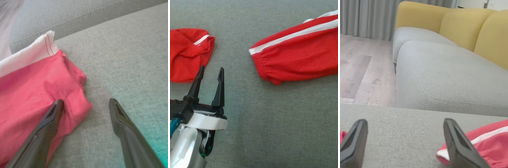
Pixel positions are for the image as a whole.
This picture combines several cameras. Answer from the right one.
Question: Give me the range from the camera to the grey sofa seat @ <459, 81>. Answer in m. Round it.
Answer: The grey sofa seat @ <459, 81> is at a depth of 0.68 m.

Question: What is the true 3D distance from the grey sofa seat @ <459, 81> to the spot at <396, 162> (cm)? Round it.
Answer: As the crow flies, the grey sofa seat @ <459, 81> to the spot at <396, 162> is 49 cm.

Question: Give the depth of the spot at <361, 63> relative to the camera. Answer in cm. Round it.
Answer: The spot at <361, 63> has a depth from the camera of 190 cm.

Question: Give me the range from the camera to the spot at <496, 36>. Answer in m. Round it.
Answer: The distance between the lens and the spot at <496, 36> is 1.39 m.

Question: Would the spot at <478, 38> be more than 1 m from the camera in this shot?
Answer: Yes.

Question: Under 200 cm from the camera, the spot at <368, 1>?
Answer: No.

